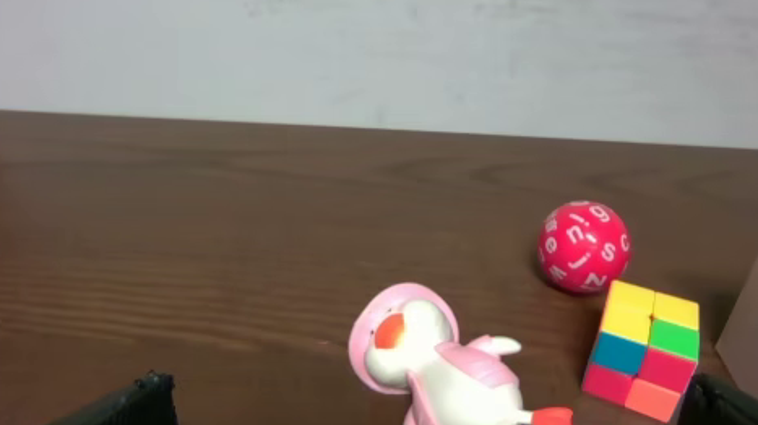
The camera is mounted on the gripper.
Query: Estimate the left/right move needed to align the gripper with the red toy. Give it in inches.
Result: right 4.2 inches
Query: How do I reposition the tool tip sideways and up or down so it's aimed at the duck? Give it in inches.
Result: right 0.8 inches; down 4.6 inches
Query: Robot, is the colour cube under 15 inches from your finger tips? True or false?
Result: true
